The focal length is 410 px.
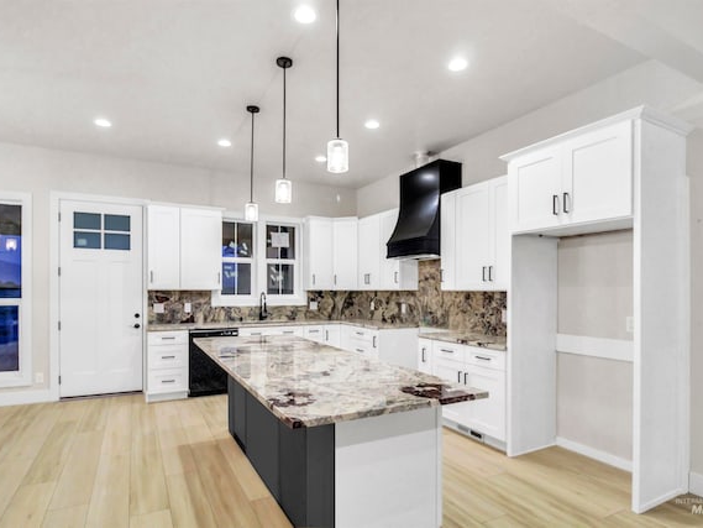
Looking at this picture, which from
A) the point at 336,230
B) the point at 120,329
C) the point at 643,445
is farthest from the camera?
the point at 336,230

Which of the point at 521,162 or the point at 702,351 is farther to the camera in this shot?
the point at 521,162

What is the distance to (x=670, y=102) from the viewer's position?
2.87 meters

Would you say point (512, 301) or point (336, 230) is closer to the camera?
point (512, 301)

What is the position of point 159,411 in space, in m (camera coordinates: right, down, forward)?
(-2.07, 1.59, 4.41)

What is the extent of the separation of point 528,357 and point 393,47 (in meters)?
2.55

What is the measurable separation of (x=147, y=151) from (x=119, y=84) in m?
1.70

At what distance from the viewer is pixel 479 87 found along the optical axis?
10.8 ft

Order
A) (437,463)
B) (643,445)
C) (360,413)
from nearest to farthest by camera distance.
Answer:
(360,413) → (437,463) → (643,445)

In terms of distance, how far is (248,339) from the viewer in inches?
139

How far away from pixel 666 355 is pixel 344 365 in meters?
2.03

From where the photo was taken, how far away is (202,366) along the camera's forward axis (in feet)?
16.2

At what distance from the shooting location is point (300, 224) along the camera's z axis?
6288mm

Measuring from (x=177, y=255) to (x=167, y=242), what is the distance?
0.62 ft

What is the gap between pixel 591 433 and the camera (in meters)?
3.27

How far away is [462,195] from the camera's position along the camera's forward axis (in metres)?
4.10

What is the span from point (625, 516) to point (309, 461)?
1.93 meters

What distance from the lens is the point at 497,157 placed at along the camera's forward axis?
411 cm

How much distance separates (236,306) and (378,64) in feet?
12.7

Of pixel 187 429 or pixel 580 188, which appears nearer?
pixel 580 188

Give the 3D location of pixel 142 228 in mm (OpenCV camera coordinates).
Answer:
(-2661, -456, 5182)

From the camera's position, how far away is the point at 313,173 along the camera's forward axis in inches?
231

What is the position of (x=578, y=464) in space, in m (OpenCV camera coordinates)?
(1.70, 1.50, 3.15)
